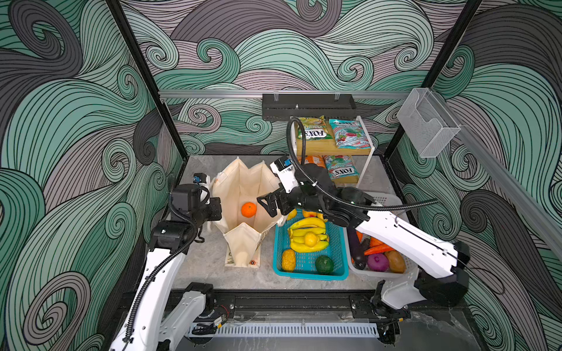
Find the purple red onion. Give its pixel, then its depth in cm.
(379, 262), 79.0 cm
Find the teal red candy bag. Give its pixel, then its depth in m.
(350, 134), 0.790 m
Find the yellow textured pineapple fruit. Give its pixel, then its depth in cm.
(288, 258), 81.2 cm
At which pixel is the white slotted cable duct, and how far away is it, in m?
(207, 330), 0.733 m
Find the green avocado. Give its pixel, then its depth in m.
(324, 264), 0.792 m
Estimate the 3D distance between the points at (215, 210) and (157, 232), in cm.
18.8
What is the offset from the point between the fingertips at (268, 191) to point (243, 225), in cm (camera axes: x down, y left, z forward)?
10.5, 7.9, 1.0
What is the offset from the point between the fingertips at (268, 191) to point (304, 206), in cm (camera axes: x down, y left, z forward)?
2.7, -9.3, -12.4
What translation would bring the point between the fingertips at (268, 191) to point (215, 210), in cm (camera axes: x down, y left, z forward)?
5.5, 15.8, -1.2
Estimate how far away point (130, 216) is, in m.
0.827
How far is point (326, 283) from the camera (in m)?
0.804
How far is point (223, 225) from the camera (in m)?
0.699
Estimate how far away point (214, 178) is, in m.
0.764
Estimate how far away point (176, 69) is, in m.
0.902
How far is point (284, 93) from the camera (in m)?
0.965
